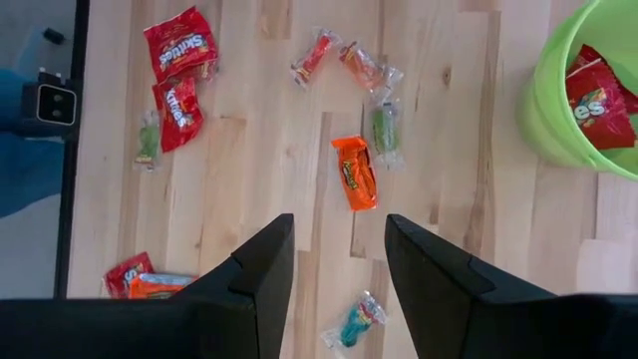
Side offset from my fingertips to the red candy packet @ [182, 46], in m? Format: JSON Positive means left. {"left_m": 0.168}
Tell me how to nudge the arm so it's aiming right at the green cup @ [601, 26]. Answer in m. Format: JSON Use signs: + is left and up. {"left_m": -0.220, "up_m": 0.079}
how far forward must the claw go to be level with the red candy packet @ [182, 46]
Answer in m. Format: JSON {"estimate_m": 0.311}
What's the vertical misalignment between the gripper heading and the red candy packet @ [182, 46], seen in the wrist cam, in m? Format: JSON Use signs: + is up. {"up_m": 0.067}
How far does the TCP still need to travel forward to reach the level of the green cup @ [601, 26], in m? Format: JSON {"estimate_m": 0.191}
